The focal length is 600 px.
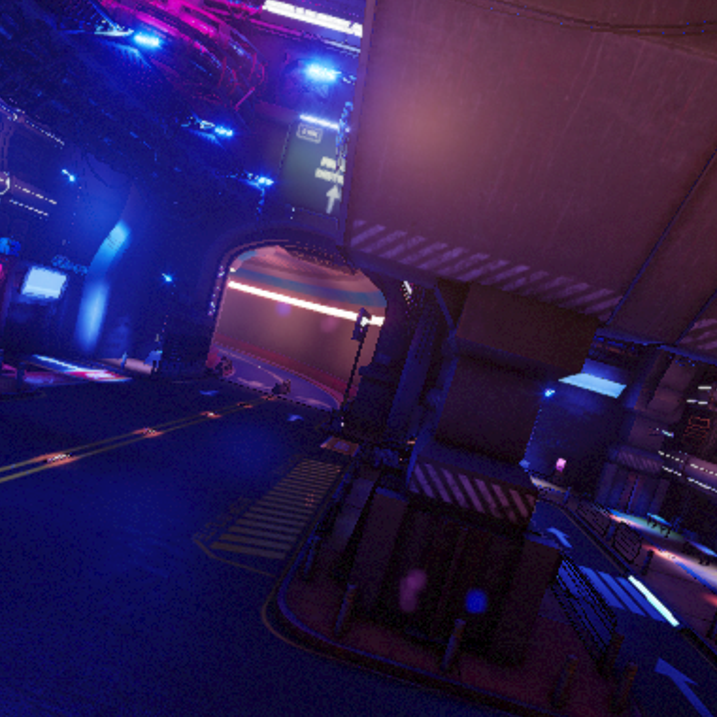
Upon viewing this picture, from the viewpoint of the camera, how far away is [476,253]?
40.3ft

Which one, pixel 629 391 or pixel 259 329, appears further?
pixel 259 329

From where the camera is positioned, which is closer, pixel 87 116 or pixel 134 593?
pixel 134 593

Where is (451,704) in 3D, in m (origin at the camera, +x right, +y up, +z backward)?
(1.70, -6.32, -10.26)

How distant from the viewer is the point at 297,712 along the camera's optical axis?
8.86 m

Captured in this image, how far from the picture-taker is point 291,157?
136ft

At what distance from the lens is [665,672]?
47.3 feet

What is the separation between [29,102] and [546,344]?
21364 millimetres

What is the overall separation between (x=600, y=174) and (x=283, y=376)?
5491 cm

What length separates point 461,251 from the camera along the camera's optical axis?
1235cm

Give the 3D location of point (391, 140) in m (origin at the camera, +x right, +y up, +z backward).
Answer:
(0.58, 3.75, -11.22)

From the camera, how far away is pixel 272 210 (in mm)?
42369

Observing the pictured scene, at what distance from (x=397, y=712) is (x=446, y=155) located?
9.67 metres

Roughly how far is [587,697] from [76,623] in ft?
32.6

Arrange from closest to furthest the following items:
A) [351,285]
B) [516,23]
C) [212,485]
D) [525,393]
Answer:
1. [516,23]
2. [525,393]
3. [212,485]
4. [351,285]

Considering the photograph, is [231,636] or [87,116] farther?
[87,116]

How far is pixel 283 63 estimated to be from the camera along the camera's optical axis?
44.4m

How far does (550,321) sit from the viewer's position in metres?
12.6

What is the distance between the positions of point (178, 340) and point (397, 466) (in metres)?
26.7

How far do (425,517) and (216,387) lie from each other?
31.0m

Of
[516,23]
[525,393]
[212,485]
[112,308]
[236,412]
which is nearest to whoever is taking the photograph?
[516,23]

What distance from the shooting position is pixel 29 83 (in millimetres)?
22875

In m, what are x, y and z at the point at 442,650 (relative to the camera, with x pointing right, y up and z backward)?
(1.74, -6.07, -11.83)
